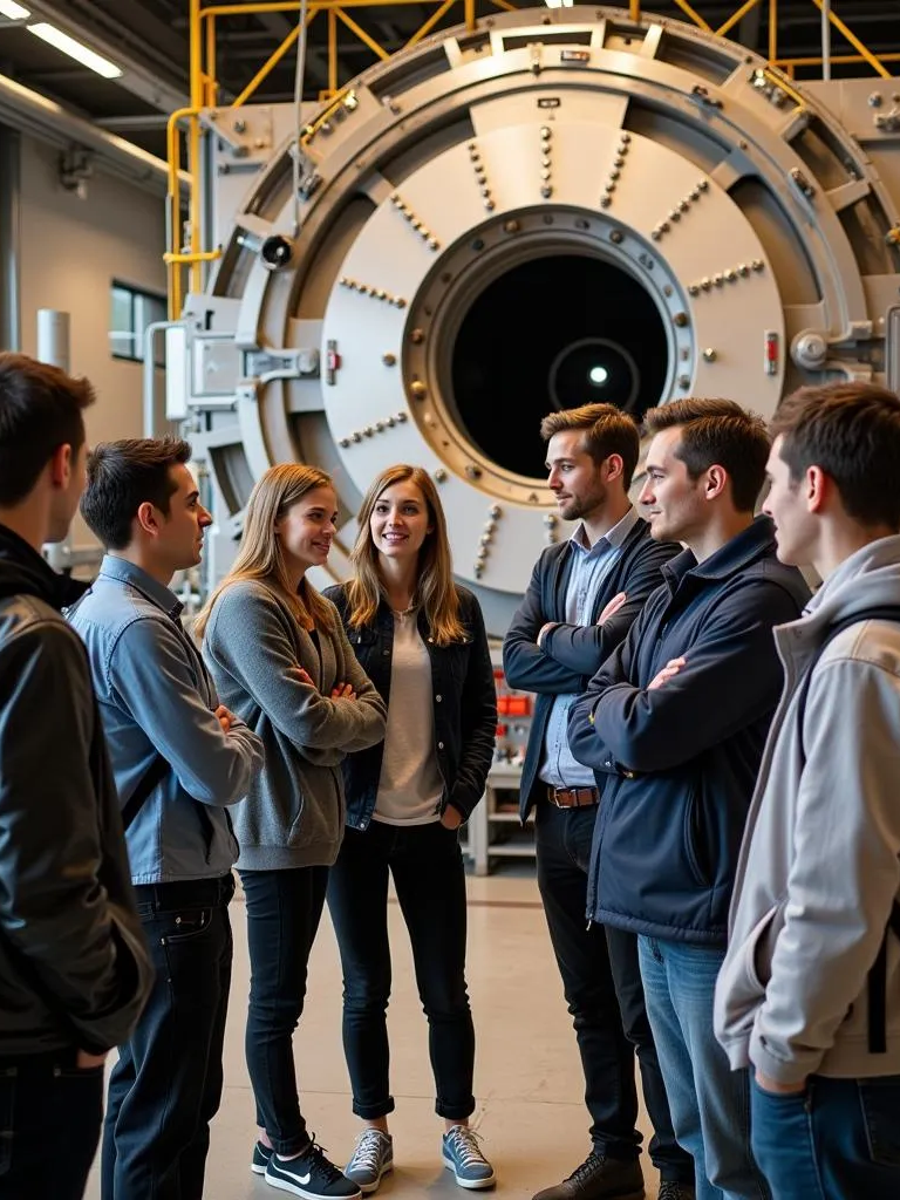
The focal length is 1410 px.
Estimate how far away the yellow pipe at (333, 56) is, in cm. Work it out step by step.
Edge pixels: (332, 8), (332, 94)
Physical size ≈ 28.9 cm
Size in the image = 94 - 8 = 86 px
Depth = focal length * physical size / size in the image = 1410 * 28.9 / 86 = 473.8 cm
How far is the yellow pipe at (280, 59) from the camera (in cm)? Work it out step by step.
Edge pixels: (220, 53), (327, 53)
Physical size ≈ 34.2 cm
Size in the image = 327 - 220 = 107 px
Depth = focal length * physical size / size in the image = 1410 * 34.2 / 107 = 450.7 cm
